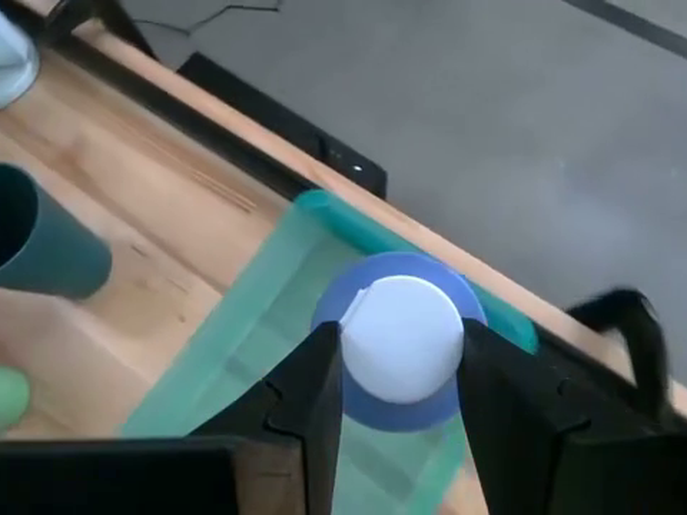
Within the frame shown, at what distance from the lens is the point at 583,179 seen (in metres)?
1.267

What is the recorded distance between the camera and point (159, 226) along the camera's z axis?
40.0 centimetres

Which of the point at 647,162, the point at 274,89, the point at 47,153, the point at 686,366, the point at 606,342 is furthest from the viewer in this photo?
the point at 274,89

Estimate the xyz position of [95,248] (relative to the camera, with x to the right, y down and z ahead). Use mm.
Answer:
(-192, -7, 363)

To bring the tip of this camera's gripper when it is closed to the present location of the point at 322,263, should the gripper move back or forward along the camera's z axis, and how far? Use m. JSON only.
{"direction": "forward", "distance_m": 0.267}

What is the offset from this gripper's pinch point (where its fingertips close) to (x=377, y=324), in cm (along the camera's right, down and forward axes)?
(-0.7, -0.4, -1.0)

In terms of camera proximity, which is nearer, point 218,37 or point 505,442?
point 505,442

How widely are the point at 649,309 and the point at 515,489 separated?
0.296 meters

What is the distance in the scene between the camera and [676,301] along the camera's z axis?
1140 millimetres

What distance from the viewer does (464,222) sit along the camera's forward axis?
1.260m

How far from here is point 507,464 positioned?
2.86 inches

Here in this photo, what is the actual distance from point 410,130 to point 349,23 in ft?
1.483

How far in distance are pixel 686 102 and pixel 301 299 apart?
1488mm

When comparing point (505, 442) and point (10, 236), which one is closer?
point (505, 442)

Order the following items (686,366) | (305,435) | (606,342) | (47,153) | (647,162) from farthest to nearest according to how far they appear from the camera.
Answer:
(647,162) > (686,366) > (47,153) > (606,342) > (305,435)

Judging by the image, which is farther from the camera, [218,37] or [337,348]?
[218,37]

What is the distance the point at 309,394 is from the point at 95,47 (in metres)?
0.495

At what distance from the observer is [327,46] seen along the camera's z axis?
148.5cm

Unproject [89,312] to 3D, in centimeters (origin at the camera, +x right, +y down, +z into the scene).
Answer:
(-20.6, 4.5, 38.1)

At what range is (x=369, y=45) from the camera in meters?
1.473

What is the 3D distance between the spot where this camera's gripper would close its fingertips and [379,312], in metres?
0.013

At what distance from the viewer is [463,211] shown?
127.0 cm

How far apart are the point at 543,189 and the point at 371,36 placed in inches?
28.87

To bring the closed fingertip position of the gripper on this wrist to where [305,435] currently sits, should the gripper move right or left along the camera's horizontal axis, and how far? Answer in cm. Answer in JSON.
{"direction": "left", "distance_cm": 1.9}

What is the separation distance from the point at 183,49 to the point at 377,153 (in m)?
0.753

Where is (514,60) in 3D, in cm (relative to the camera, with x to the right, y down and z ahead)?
(53.1, -61.0, 140.8)

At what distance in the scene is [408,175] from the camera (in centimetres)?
131.9
